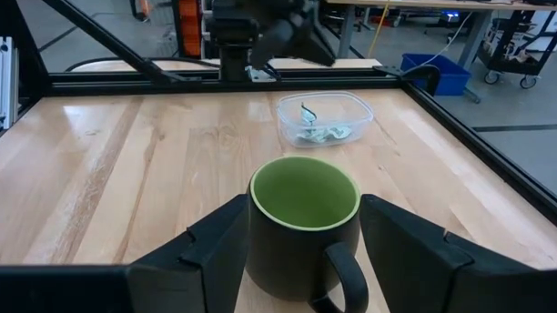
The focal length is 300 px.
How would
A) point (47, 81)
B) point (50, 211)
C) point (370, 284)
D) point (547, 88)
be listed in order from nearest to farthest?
point (370, 284)
point (50, 211)
point (47, 81)
point (547, 88)

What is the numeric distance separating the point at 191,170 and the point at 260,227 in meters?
0.215

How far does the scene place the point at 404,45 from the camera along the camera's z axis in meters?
3.638

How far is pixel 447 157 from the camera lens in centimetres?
45.1

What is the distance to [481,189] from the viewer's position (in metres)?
0.396

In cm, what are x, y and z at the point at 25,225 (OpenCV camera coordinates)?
(-27.2, 7.4, 31.0)

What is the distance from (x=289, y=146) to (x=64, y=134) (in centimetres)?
34.8

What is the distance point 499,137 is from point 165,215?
9.142 feet

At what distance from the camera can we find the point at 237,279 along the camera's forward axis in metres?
0.088

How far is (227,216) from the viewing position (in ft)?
0.276

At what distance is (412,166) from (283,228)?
0.997 feet

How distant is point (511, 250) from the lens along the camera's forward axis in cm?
32.0

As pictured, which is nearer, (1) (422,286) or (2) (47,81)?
(1) (422,286)

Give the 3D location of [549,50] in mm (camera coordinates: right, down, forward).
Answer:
(3002, -1176, 3258)

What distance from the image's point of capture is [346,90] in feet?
2.060

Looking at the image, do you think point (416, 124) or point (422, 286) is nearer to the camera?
point (422, 286)

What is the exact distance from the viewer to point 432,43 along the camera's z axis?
379.9cm

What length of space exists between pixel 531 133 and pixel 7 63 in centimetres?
321.5

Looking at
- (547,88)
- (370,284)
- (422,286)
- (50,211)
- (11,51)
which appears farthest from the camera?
(547,88)

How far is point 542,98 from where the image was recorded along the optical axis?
9.959 ft

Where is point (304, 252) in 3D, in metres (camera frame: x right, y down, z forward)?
(0.018, 0.066, 0.202)

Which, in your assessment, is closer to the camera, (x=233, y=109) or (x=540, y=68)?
(x=233, y=109)

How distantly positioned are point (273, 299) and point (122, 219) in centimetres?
18.8
